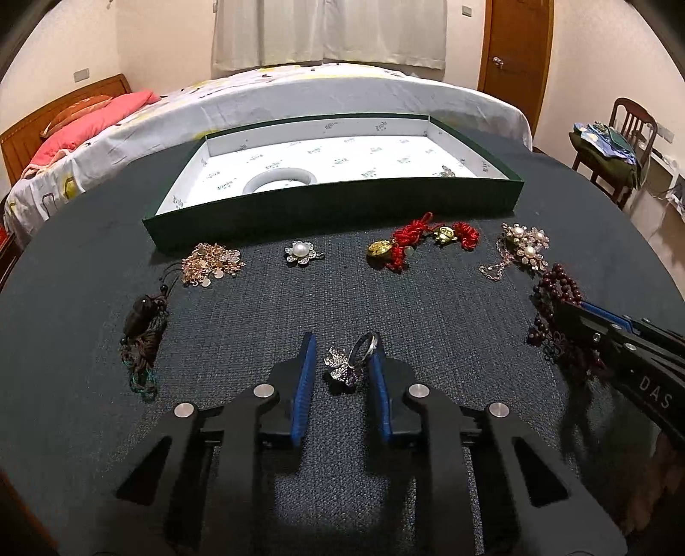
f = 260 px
What is the distance between the camera and the spot at pixel x=531, y=252 in centimeters?
about 15.9 cm

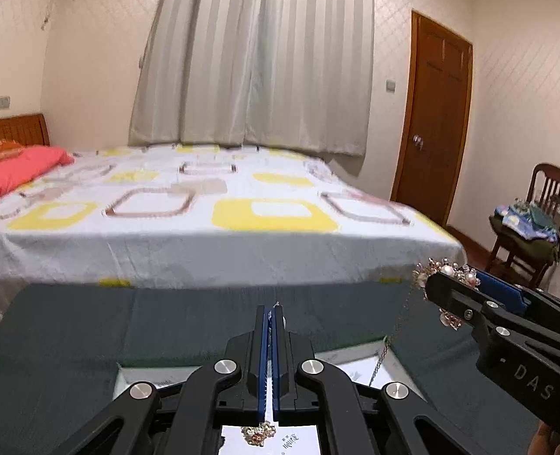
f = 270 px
What is the distance between the camera and the spot at pixel x=223, y=247 in centimeters?
about 47.3 cm

